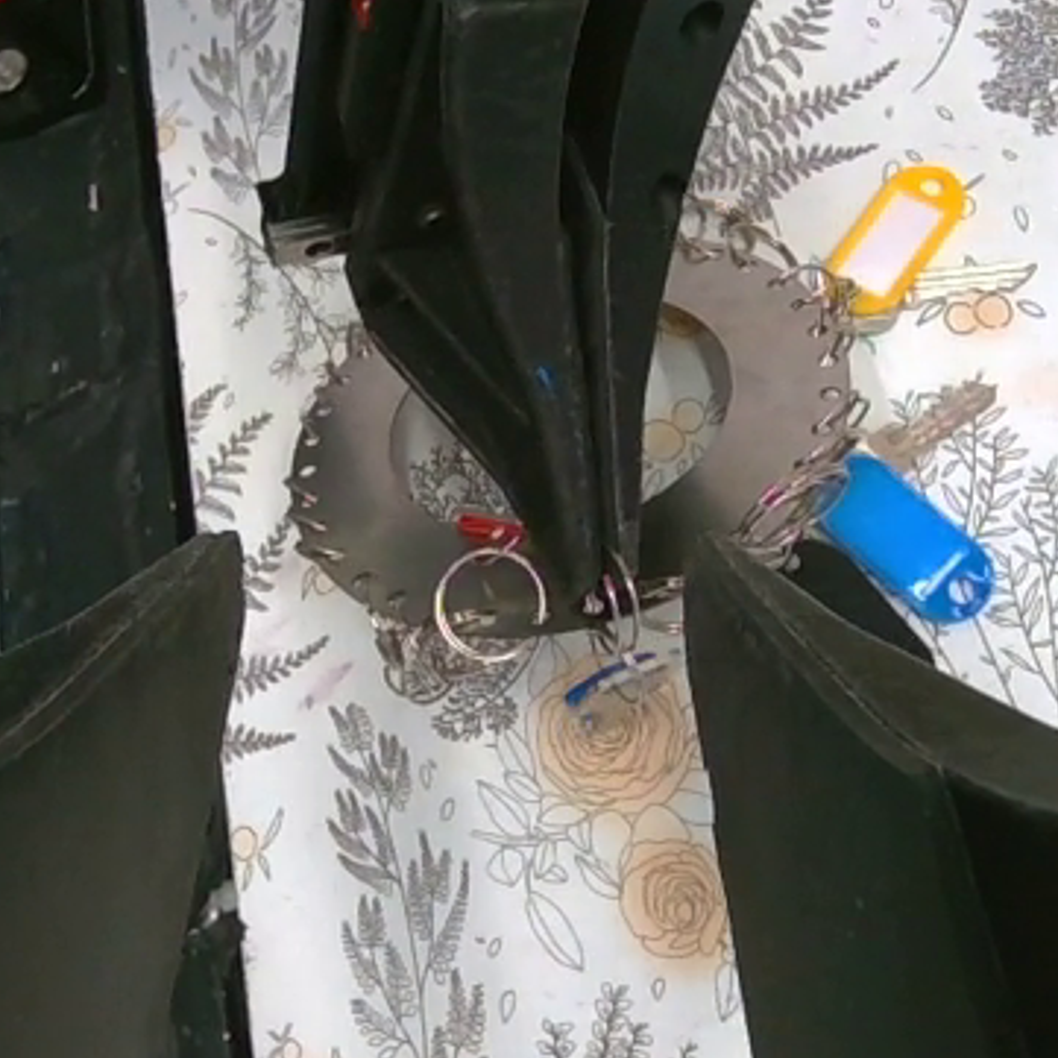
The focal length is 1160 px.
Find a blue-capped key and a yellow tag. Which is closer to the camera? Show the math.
Blue-capped key: at (904, 534), depth ≈ 27.2 cm
Yellow tag: at (895, 235), depth ≈ 31.1 cm
Depths: 27.2 < 31.1
Closer to the camera: blue-capped key
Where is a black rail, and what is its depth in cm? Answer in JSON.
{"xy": [1, 432], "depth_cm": 37.8}
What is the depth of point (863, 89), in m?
0.328
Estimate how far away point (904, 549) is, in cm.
27.0
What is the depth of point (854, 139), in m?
0.324
